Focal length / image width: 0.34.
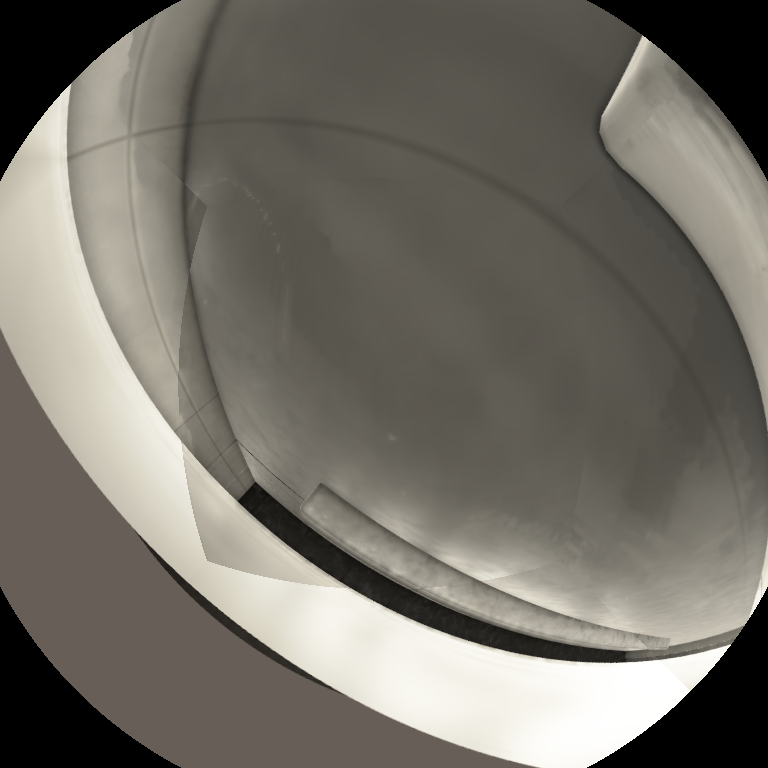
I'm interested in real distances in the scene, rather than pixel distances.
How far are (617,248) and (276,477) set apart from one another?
94.7 cm

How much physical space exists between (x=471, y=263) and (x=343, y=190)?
0.099 meters

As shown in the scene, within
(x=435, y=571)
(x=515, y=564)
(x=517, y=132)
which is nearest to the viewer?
(x=517, y=132)

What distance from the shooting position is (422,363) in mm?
199

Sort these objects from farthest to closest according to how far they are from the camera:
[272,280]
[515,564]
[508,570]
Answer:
[508,570] → [515,564] → [272,280]

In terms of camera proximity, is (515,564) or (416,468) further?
(515,564)

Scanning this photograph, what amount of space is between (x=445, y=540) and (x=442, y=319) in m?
0.401

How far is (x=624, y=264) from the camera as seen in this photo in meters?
0.085

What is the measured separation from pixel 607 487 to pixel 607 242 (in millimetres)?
204

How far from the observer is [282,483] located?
80.6 centimetres

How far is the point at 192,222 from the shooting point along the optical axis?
0.793 ft

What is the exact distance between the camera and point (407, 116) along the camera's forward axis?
9.2 centimetres

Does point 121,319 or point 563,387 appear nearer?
point 563,387

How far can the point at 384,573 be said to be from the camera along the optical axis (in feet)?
3.569

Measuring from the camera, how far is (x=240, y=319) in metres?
0.308

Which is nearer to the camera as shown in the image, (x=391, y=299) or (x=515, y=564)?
(x=391, y=299)

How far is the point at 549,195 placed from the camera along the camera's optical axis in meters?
0.088

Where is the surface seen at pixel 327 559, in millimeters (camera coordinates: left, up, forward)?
(299, -929, 1149)

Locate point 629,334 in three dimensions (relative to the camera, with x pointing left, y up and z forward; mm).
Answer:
(-141, 29, 102)

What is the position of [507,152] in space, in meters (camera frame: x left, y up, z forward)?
(-0.062, 0.117, 0.085)

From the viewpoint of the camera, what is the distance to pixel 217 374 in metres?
0.504

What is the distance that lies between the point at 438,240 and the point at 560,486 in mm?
232

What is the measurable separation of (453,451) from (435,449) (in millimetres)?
20
